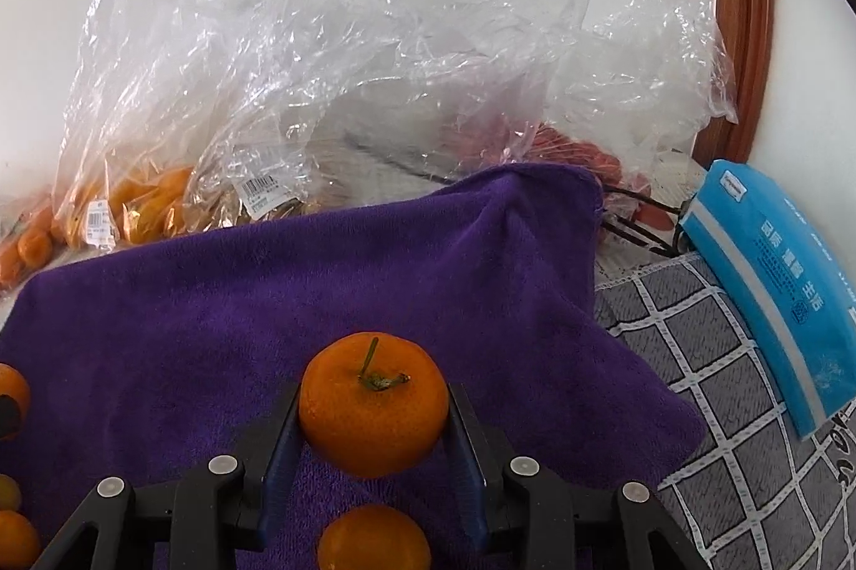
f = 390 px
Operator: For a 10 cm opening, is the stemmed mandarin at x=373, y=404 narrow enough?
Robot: yes
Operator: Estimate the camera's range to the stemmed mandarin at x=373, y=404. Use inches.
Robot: around 4 in
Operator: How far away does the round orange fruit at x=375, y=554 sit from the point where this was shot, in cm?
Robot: around 9 cm
